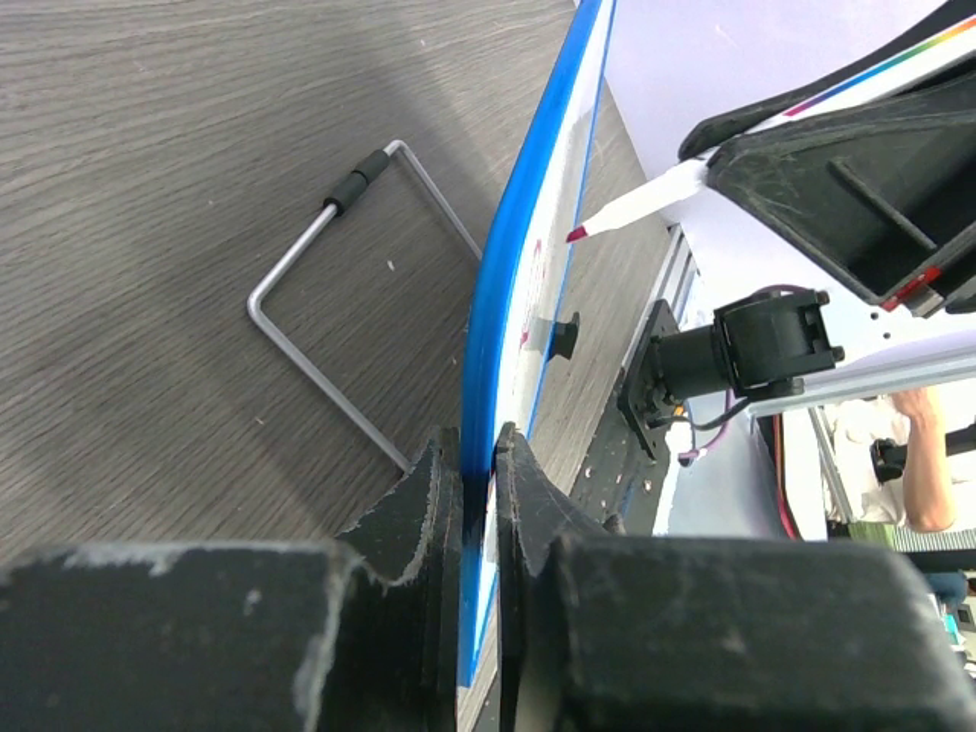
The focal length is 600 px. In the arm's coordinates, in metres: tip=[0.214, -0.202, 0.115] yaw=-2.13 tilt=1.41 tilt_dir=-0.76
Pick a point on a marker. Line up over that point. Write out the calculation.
Marker: pixel (950, 46)
Where the gripper would land: (243, 500)
Error right in the image ≈ 0.065 m
Error up in the image ≈ 0.110 m
Image right, in the arm's axes = (cos(yaw), sin(yaw)) = (cos(-2.13), sin(-2.13)) = (-0.531, -0.848)
Image up, in the arm's axes = (-sin(yaw), cos(yaw)) = (0.848, -0.531)
Move = error right · image right + error up · image up = 0.065 · (-0.531, -0.848) + 0.110 · (0.848, -0.531) = (0.059, -0.114) m
Target = tip + move = (0.214, -0.202) + (0.059, -0.114) = (0.273, -0.316) m
Distance to move = √(0.059² + (-0.114)²) = 0.128 m
Lined up to begin with (within 0.02 m)? 0.128 ≥ 0.02, so no
